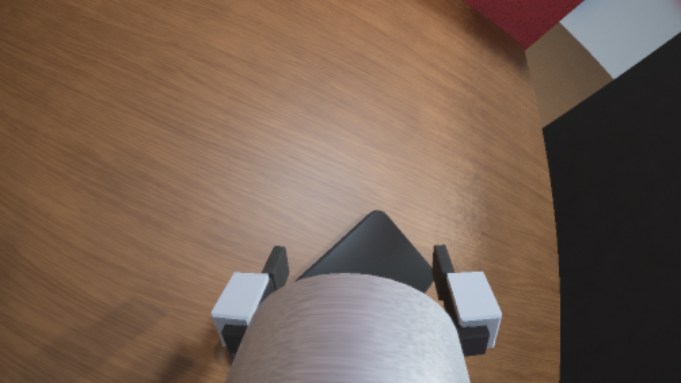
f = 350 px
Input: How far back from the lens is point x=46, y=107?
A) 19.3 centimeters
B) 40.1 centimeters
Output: A)
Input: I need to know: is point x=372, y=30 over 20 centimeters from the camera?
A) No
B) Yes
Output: B)
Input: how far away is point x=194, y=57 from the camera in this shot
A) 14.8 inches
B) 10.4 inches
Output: B)
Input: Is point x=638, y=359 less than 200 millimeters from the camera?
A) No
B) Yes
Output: A)
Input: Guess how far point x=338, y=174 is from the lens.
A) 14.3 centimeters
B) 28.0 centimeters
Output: B)
